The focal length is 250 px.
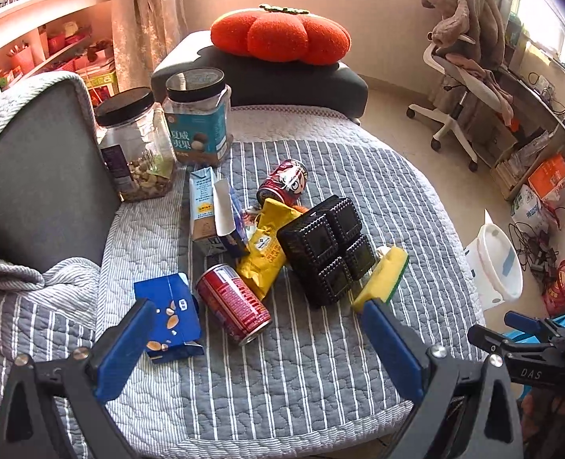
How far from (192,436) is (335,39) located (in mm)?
740

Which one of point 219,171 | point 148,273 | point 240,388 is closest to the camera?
point 240,388

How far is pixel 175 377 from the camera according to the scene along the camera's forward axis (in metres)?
0.23

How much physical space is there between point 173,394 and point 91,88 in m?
1.41

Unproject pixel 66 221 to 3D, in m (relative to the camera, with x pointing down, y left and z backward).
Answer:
(-0.010, 0.238, -0.192)

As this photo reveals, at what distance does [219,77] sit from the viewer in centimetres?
30.5

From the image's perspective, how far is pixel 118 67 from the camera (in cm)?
78.5

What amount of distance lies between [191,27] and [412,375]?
5.128 ft

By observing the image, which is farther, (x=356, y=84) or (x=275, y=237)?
(x=356, y=84)

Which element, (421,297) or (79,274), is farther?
(421,297)

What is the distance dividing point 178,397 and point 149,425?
5.6 centimetres

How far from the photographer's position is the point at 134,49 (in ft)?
2.61

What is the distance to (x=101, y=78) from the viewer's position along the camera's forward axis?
0.79 meters

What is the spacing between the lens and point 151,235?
1.056 feet

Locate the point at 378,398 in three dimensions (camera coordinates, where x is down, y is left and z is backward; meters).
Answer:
(0.216, -0.130, -0.243)

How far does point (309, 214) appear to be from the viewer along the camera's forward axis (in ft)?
0.95

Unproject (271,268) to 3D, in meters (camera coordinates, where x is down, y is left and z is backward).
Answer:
(0.046, 0.013, -0.290)

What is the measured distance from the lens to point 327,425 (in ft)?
0.72

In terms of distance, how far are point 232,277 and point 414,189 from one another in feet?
1.37

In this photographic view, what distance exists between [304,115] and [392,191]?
27.2 cm

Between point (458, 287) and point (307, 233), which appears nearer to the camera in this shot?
point (307, 233)

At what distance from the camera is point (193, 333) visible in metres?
0.24

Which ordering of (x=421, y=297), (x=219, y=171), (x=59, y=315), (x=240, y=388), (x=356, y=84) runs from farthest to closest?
(x=356, y=84)
(x=219, y=171)
(x=421, y=297)
(x=240, y=388)
(x=59, y=315)
